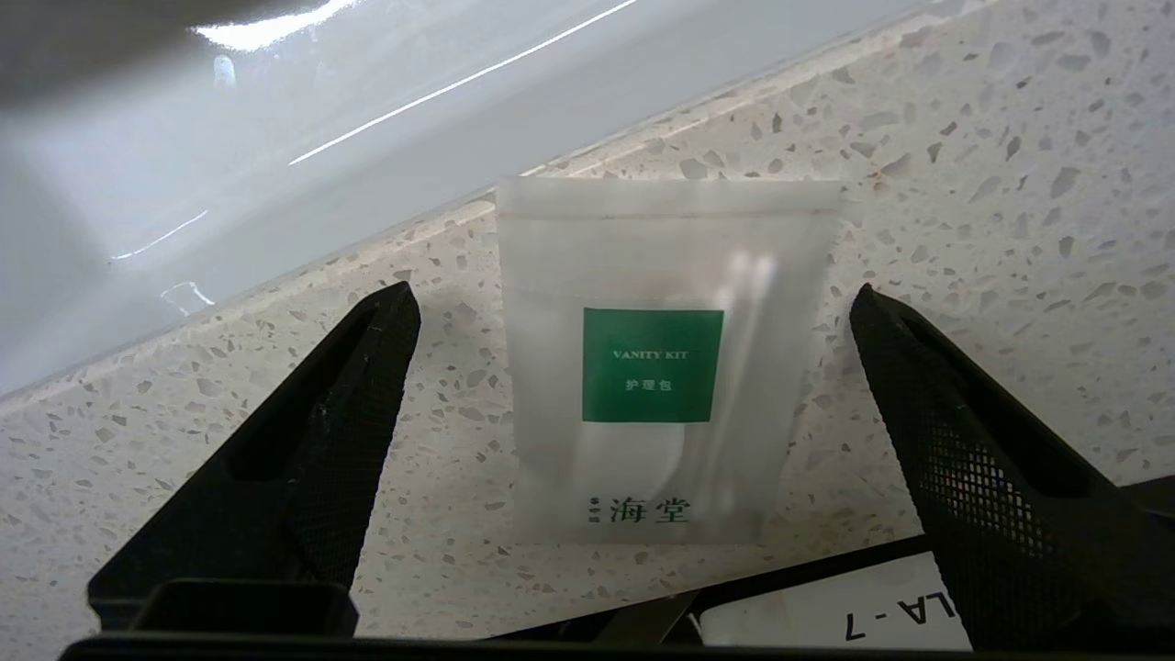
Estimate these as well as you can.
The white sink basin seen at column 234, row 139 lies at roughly 25 cm from the camera.
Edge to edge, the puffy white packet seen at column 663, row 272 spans 7 cm.
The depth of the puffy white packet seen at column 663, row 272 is 12 cm.
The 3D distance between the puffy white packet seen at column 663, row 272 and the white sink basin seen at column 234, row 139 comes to 21 cm.
